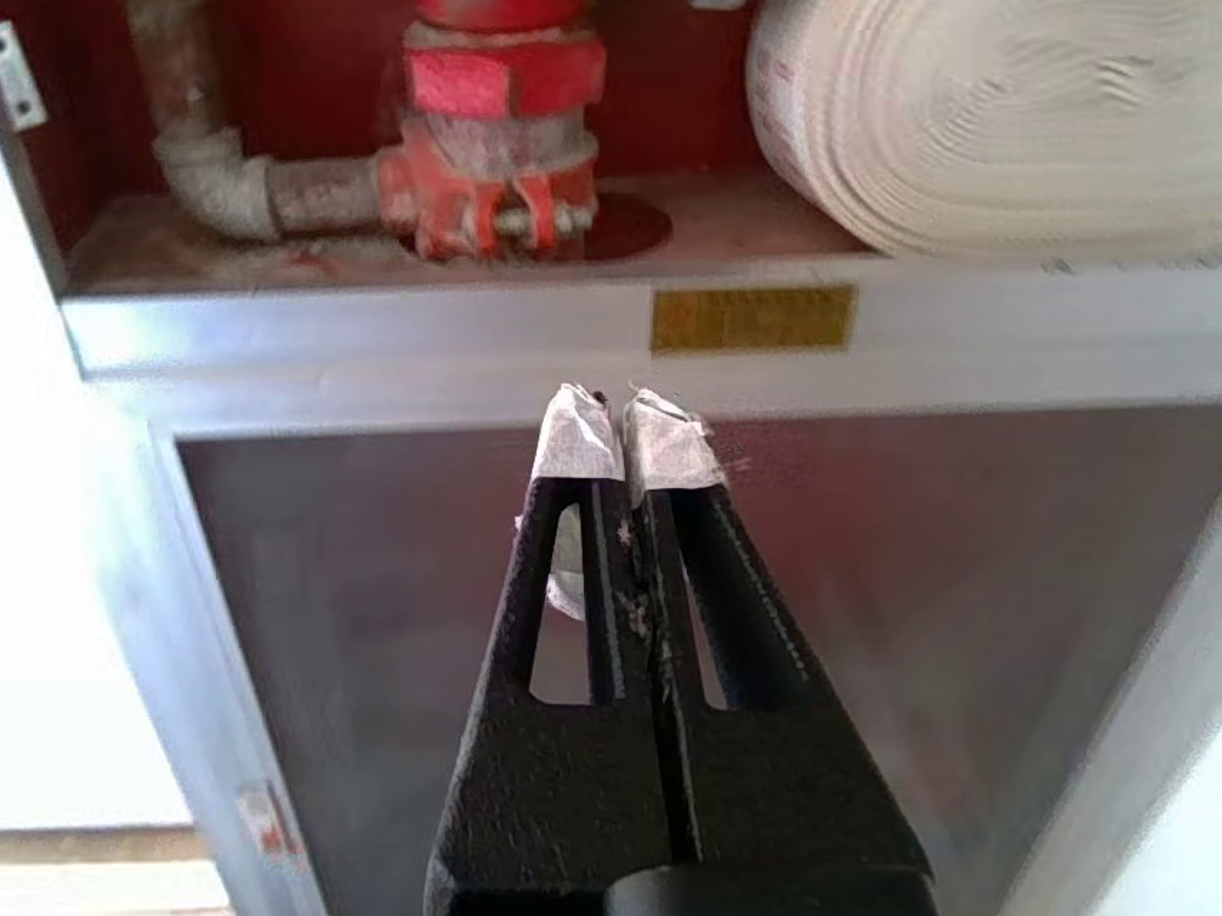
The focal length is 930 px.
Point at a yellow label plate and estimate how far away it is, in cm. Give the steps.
Pixel: (704, 319)
Opposite edges: (652, 321), (854, 316)
Size in pixels = √((854 - 652)² + (321 - 316)²) = 202 px
Actual size ≈ 9.3 cm
Depth = focal length × actual size / size in pixels = 930 × 9.3 / 202 = 42.8 cm
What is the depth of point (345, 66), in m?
0.514
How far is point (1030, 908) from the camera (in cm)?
78.1
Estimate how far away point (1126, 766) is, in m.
0.651
